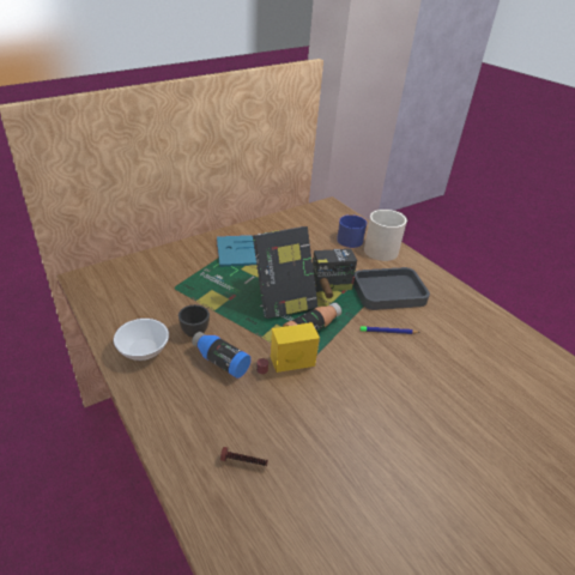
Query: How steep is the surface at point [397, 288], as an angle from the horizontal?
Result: 0 degrees
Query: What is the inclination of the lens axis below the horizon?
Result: 38 degrees
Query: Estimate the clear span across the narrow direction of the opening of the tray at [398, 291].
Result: 10.6 centimeters
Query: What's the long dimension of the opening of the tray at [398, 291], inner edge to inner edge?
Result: 13.9 centimeters
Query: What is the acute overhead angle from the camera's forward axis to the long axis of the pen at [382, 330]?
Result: 87 degrees
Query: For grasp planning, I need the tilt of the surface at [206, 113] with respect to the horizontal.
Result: 90 degrees
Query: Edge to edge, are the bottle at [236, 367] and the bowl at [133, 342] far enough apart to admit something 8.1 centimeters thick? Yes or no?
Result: No
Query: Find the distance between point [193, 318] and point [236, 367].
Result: 19.1 centimeters
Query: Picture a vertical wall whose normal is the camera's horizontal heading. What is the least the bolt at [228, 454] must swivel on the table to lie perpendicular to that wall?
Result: 84 degrees
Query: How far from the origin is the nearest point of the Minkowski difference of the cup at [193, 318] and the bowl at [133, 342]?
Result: 3.0 centimeters
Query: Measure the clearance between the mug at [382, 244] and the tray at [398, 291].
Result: 6.7 centimeters
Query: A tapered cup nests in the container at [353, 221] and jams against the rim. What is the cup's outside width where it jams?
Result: 6.8 centimeters
